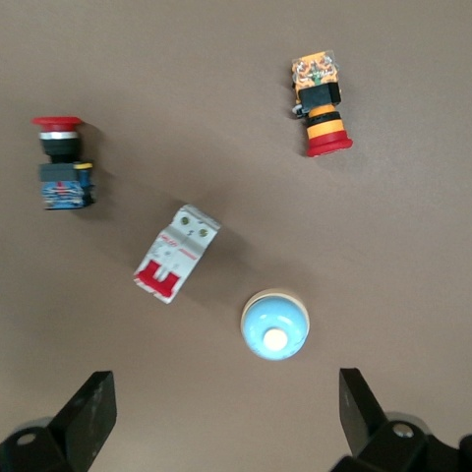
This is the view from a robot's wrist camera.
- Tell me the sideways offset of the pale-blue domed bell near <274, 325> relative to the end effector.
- Best guess: 1.3 in right.
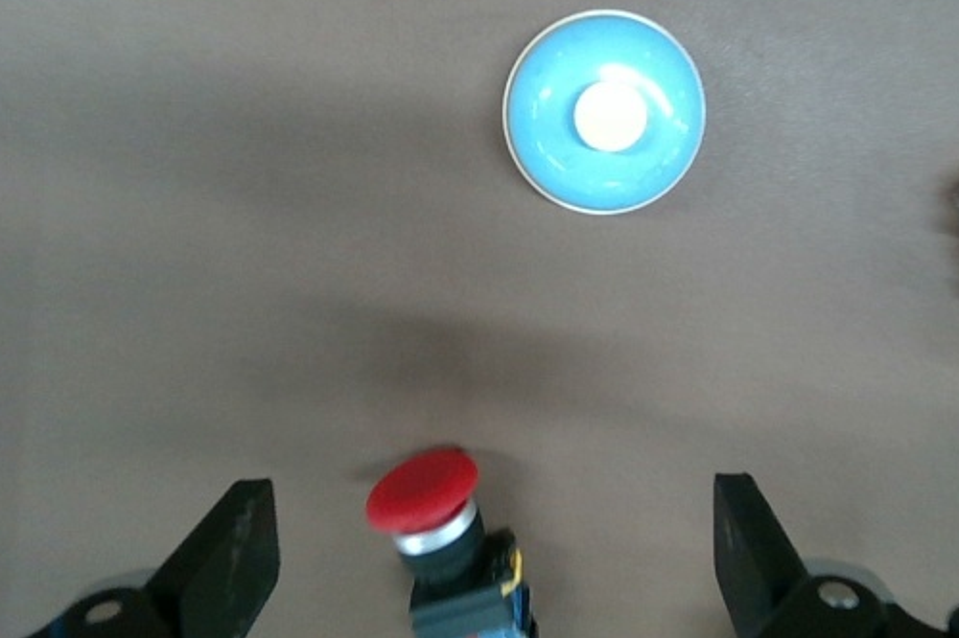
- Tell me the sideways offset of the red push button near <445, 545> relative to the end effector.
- Best guess: 0.8 in left.
